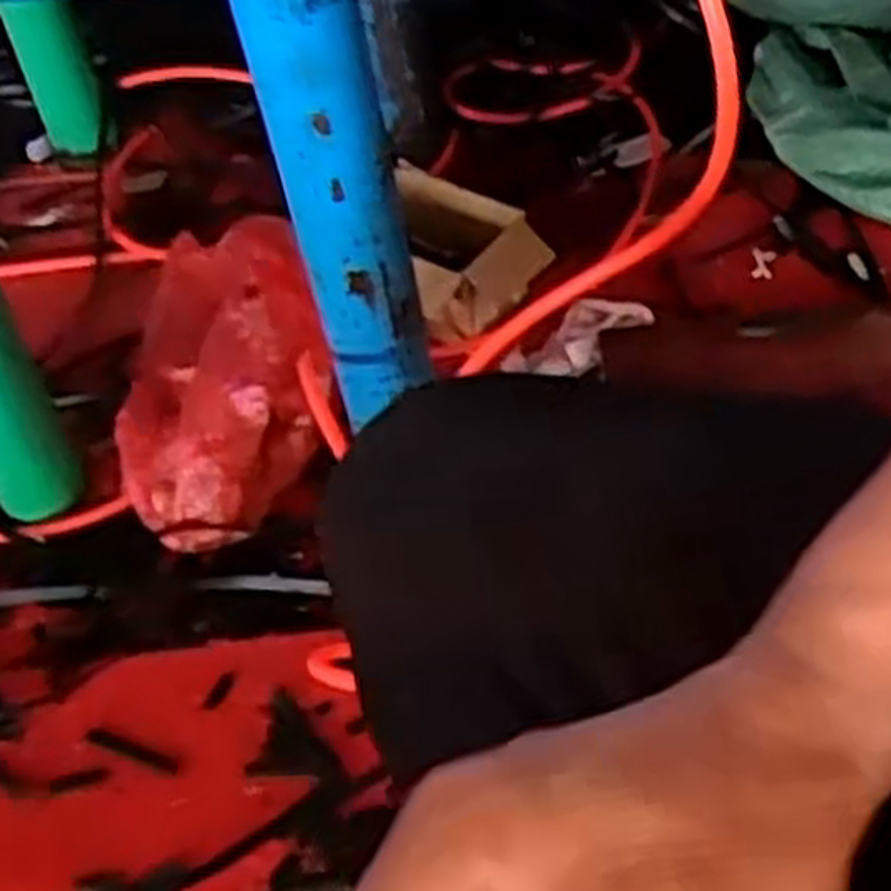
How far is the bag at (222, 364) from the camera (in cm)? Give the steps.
Edges: (276, 216), (177, 553)
Real size ≈ 24.8 cm
Size in pixels = √((276 − 177)² + (553 − 216)²) = 351 px
Focal length ≈ 1320 px
Distance from the camera = focal length × real size / size in pixels = 1320 × 24.8 / 351 = 93.3 cm
